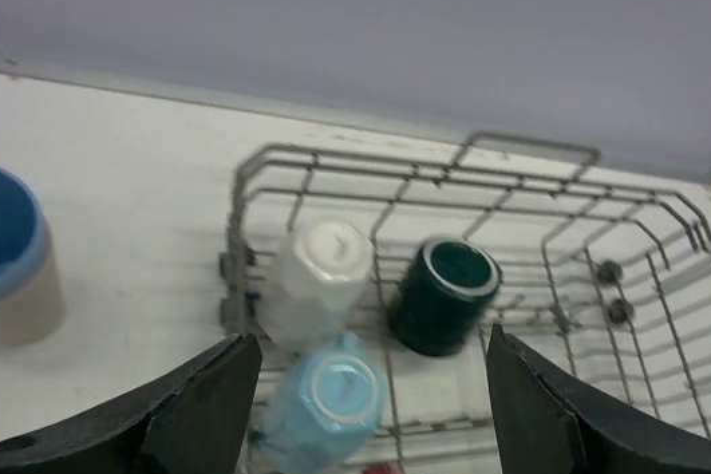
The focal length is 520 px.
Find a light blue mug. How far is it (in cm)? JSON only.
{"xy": [323, 413], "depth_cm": 33.7}
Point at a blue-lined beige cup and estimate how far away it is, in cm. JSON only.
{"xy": [10, 293], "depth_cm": 31.2}
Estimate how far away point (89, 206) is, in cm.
48.2
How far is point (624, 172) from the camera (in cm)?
81.3
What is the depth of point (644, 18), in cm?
57.0
